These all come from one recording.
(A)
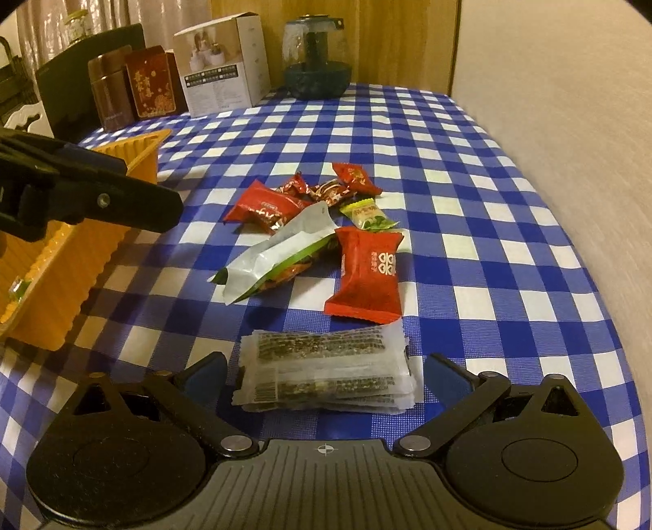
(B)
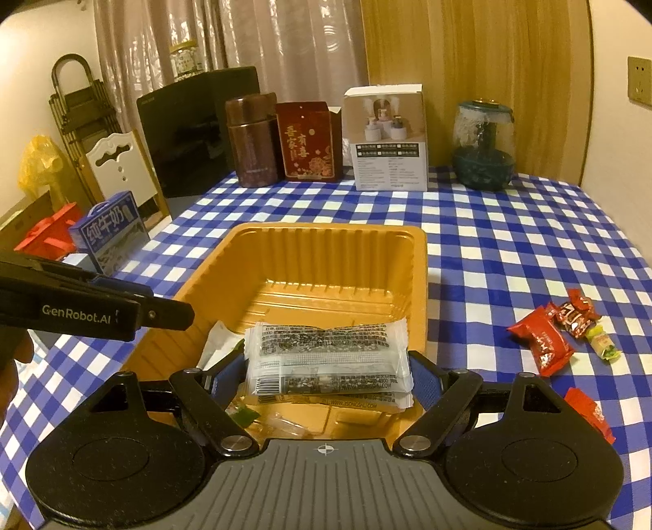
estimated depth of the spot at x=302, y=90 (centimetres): 130.8
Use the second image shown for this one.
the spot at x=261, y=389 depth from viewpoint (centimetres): 11.8
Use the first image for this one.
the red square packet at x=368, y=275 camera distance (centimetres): 17.7
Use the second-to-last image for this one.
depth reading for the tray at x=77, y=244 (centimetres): 17.2
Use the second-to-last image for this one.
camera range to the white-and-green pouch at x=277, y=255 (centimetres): 19.1
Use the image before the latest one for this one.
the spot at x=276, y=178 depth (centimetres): 29.9
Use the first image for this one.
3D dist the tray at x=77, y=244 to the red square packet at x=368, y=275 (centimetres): 21.2
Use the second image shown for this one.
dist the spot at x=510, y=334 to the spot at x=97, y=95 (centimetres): 255.2
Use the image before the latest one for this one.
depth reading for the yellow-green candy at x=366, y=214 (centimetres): 23.5
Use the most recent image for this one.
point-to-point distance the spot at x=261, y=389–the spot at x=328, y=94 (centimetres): 152.8
